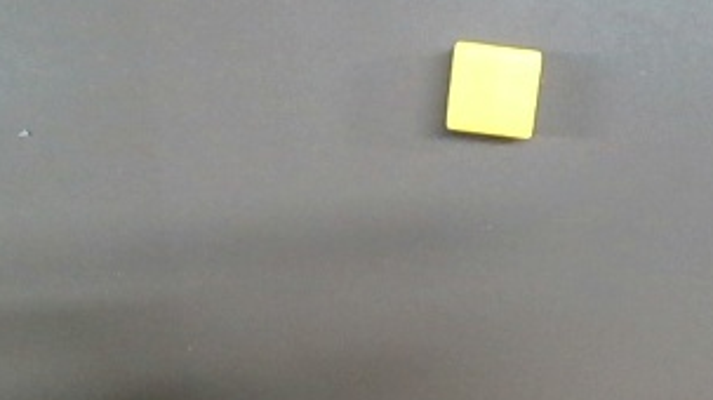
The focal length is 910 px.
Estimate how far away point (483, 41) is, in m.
0.56
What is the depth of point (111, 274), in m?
0.60
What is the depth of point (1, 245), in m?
0.59
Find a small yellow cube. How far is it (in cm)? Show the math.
Location: (492, 85)
Endpoints: (451, 85), (537, 96)
Span in the image = √((537 - 451)² + (96 - 85)²) = 87 px
Actual span ≈ 5.1 cm
Distance = focal length × actual span / span in the image = 910 × 5.1 / 87 = 53.3 cm
